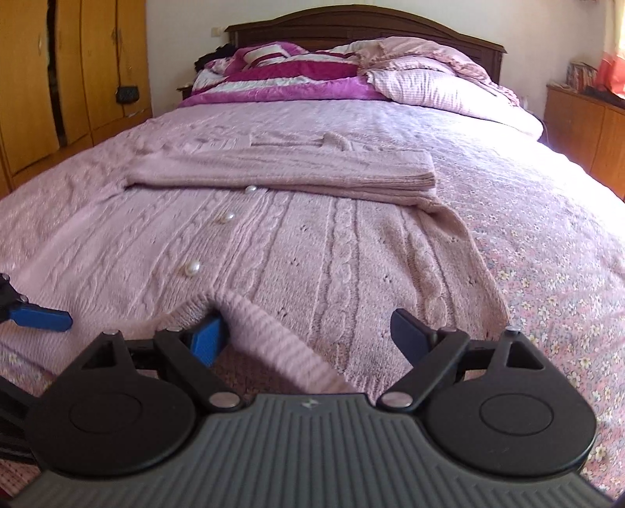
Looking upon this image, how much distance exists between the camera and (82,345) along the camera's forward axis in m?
0.153

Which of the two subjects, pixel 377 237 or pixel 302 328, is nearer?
pixel 302 328

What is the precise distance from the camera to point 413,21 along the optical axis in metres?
1.614

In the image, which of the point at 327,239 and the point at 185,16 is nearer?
the point at 327,239

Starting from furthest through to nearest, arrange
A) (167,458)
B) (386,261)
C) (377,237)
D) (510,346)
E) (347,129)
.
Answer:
(347,129), (377,237), (386,261), (510,346), (167,458)

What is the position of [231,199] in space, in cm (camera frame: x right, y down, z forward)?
(-9.3, -5.2, 32.8)

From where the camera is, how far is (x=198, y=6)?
1787 millimetres

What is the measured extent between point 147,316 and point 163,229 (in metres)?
0.123

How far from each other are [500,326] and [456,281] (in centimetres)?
6.2

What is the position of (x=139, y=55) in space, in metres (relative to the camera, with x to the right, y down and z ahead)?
(-1.631, -1.788, 1.965)

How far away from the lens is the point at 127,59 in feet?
6.048

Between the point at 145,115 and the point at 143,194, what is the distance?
8.871ft

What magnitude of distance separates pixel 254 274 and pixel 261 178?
6.48 inches

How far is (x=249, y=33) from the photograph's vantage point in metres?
1.872

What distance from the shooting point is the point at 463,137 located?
0.732 metres

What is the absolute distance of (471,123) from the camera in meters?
1.009

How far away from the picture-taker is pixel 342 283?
210 millimetres

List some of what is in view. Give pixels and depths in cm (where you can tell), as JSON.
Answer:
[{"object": "wooden cabinet", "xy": [586, 129]}, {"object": "magenta striped blanket", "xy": [289, 78], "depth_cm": 154.6}, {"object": "pink floral cover", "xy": [555, 250], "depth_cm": 25.4}]
